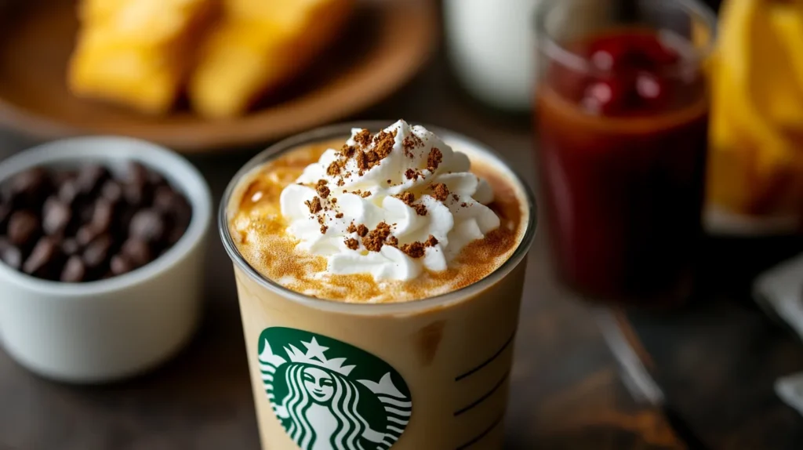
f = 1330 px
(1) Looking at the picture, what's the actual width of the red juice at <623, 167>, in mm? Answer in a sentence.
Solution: The span of the red juice at <623, 167> from edge to edge is 63 millimeters.
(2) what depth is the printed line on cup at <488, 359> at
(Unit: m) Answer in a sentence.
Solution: The z-distance from the camera to the printed line on cup at <488, 359> is 0.393 meters.
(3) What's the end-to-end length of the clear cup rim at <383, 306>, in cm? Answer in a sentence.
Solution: The estimate for the length of the clear cup rim at <383, 306> is 9.0 centimeters.
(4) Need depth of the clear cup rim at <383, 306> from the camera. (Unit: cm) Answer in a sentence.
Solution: From the viewpoint of this photo, the clear cup rim at <383, 306> is 35.7 centimeters away.
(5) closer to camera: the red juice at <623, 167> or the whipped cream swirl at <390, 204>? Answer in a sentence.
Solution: The red juice at <623, 167> and the whipped cream swirl at <390, 204> differ in depth, and the closer of them is the whipped cream swirl.
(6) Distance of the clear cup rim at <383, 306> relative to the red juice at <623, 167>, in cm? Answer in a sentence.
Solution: The Euclidean distance from the red juice at <623, 167> to the clear cup rim at <383, 306> measures 18.0 centimeters.
